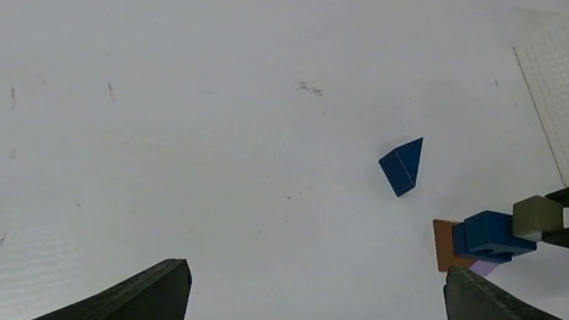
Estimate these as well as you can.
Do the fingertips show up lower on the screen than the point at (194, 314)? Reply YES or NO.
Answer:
NO.
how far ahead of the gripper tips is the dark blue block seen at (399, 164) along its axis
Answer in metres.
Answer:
I'd say 0.239 m.
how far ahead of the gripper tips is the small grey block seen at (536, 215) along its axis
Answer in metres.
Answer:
I'd say 0.167 m.
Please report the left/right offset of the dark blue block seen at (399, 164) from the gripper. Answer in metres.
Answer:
I'd say 0.065 m to the right.
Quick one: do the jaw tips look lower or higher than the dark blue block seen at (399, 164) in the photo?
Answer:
In the photo, the jaw tips appear lower than the dark blue block seen at (399, 164).
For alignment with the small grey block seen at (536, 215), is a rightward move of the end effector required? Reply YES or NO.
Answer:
YES
